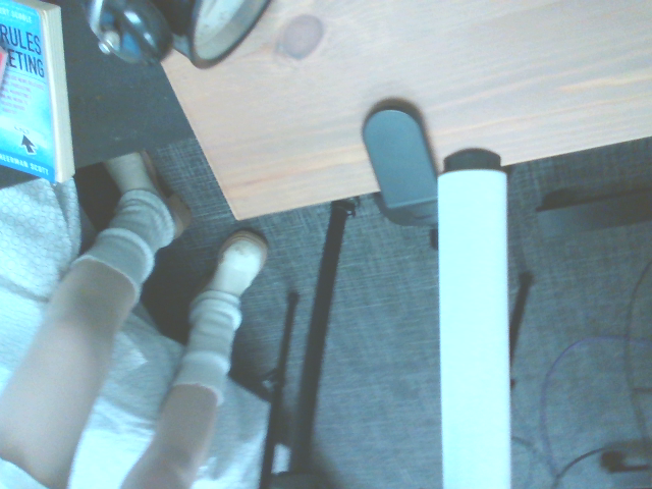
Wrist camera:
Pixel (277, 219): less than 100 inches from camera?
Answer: yes
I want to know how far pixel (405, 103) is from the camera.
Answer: 380 millimetres
